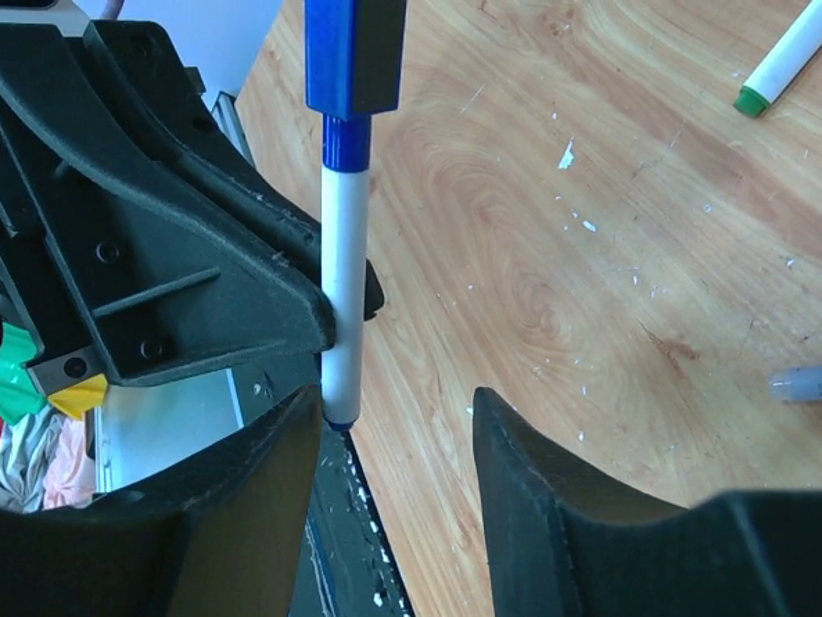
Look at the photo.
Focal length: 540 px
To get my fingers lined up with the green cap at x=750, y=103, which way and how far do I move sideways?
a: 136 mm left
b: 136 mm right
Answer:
b
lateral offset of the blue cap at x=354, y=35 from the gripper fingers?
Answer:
3 mm left
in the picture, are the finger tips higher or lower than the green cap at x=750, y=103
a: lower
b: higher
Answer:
a
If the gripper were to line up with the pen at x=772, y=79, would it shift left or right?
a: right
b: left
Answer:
a
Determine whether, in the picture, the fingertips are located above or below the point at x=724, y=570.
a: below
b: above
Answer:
b
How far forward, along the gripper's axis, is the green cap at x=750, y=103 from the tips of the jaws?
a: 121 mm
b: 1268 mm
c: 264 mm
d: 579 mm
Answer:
a
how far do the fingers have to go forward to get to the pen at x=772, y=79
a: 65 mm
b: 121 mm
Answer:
b
